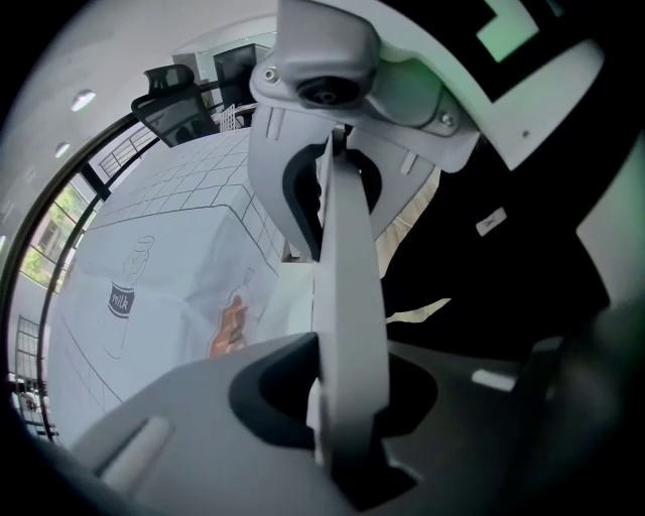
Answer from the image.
### Estimate depth: pixel <205, 168>. No need to be exact. Spell it out.
twenty-four centimetres

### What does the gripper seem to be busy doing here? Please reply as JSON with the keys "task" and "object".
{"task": "holding an object between its jaws", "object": "flat white piece"}

### Please verify whether the lens is less than 10 centimetres from the spot @ <348, 272>.
yes

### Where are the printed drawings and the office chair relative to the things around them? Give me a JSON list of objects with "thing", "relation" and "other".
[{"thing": "bottle drawing", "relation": "on", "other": "white tablecloth"}, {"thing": "orange-brown drawing", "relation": "on", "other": "white tablecloth"}, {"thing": "office chair", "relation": "behind", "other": "table"}]

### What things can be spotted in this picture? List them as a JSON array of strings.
["gripper", "flat white piece", "table", "white tablecloth with drawings", "black office chair", "monitor", "windows", "ceiling lights"]

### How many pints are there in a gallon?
8 pints

